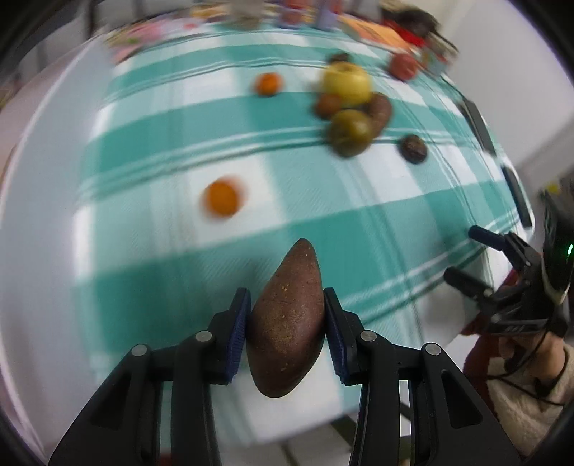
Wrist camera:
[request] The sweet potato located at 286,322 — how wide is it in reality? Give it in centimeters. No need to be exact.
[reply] 4
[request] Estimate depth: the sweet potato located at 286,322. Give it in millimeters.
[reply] 90
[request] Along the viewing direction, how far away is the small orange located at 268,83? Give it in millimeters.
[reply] 213
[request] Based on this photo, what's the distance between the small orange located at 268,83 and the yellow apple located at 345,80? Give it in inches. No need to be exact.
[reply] 4
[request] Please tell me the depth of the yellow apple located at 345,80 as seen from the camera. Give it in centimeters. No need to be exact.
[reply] 20
